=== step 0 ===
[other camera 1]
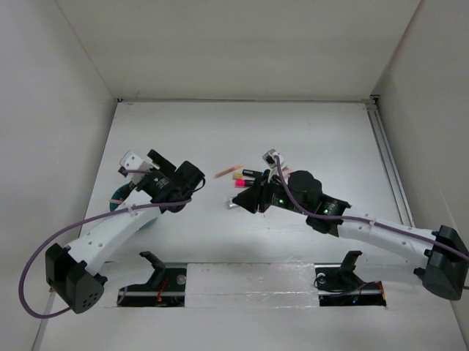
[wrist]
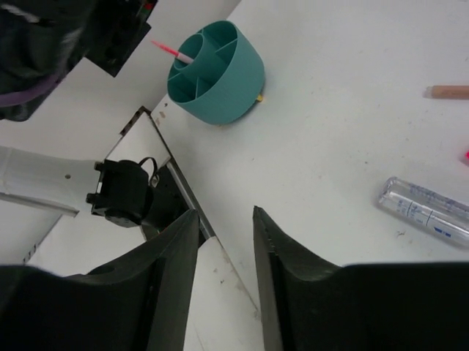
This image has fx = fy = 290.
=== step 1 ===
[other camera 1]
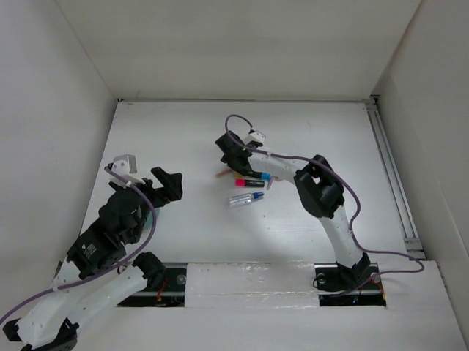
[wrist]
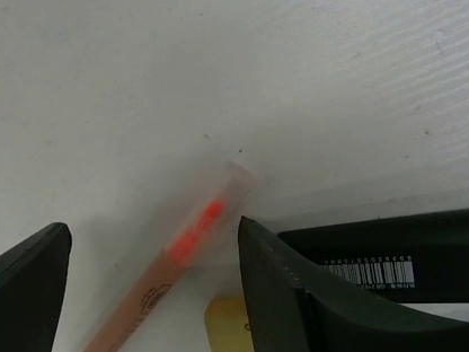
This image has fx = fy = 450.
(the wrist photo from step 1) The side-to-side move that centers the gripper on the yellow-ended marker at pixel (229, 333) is 26 millimetres to the right.
